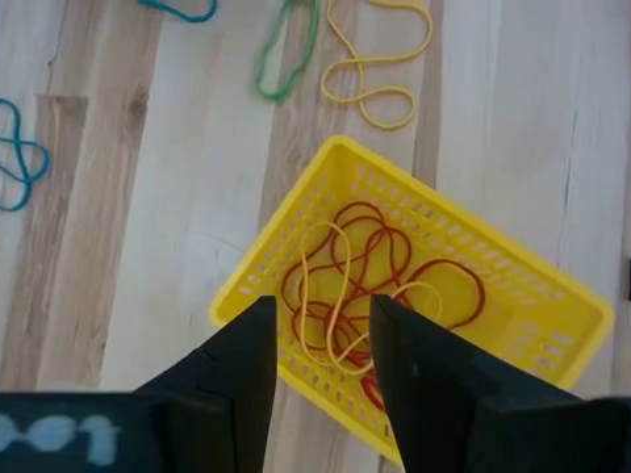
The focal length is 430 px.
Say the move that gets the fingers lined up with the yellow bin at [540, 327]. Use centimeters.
Right 12.2 cm, down 6.3 cm.
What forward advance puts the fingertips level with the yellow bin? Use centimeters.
Around 9.6 cm.
